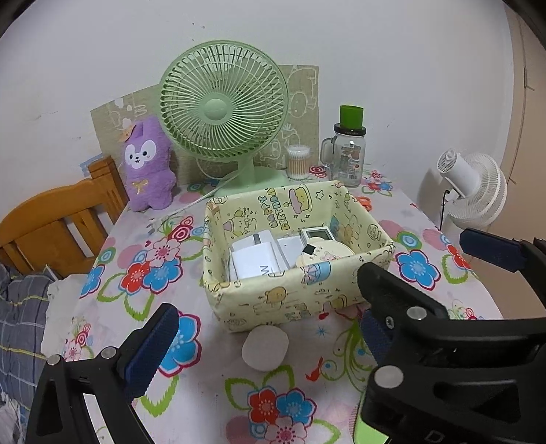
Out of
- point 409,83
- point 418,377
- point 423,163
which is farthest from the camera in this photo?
point 423,163

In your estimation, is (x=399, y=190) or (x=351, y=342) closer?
(x=351, y=342)

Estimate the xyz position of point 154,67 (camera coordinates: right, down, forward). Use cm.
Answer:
(-27.4, -37.6, 38.7)

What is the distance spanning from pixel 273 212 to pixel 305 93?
0.370 m

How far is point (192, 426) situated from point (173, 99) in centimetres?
43.3

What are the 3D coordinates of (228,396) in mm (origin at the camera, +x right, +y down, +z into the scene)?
(-46, 181, 180)

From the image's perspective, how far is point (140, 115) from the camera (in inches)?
17.61

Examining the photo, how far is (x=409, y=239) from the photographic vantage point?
35.6 centimetres

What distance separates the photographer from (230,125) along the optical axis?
1.047 feet

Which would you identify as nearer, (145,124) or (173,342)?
(173,342)

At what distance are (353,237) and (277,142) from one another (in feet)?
1.236

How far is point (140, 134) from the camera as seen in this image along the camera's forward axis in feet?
1.447

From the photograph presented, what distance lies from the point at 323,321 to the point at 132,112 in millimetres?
605

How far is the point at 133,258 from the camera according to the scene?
0.360 m

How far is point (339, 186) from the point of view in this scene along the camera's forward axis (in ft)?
1.049

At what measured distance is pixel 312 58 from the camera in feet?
1.466

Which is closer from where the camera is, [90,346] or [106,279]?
[90,346]

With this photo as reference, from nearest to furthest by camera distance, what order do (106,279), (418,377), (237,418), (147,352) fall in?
(418,377) < (147,352) < (237,418) < (106,279)

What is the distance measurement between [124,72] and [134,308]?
0.531 m

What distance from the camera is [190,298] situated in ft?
0.940

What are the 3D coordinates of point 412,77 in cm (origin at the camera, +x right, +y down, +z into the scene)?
(42.6, -45.4, 48.8)

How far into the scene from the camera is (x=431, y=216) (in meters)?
0.842

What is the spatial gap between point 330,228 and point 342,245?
0.194 feet
